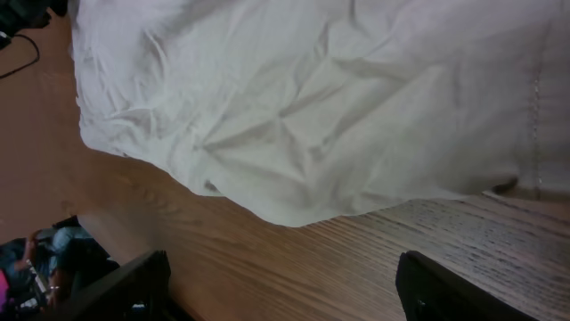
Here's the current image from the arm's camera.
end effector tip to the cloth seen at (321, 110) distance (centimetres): 12.5
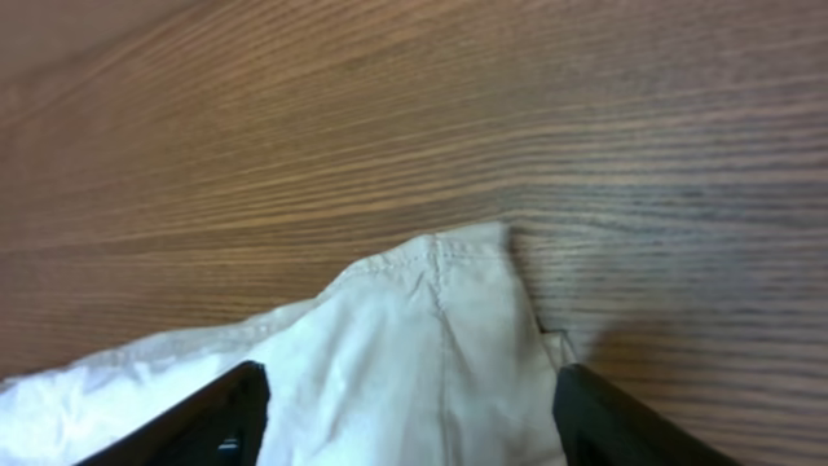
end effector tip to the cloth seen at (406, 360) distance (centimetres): 7.8
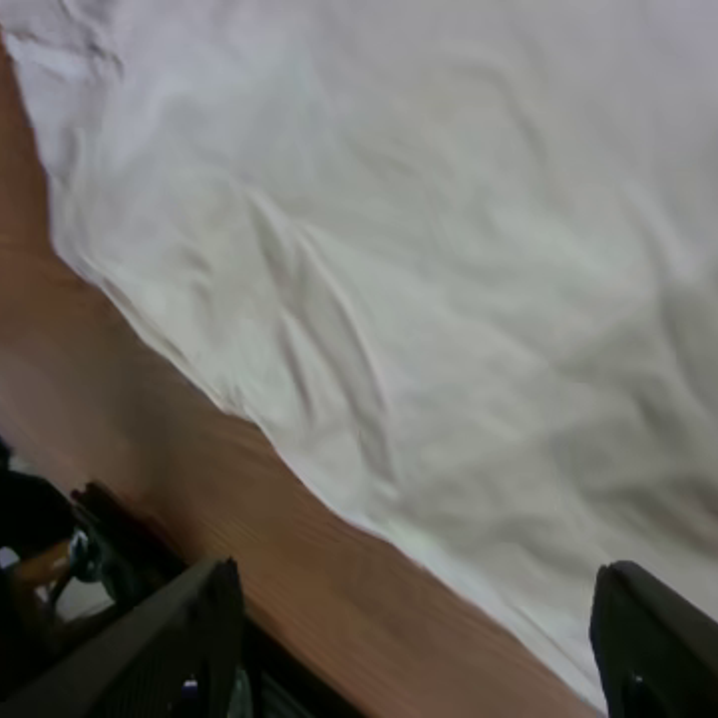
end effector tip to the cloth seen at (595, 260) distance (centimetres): 12.6
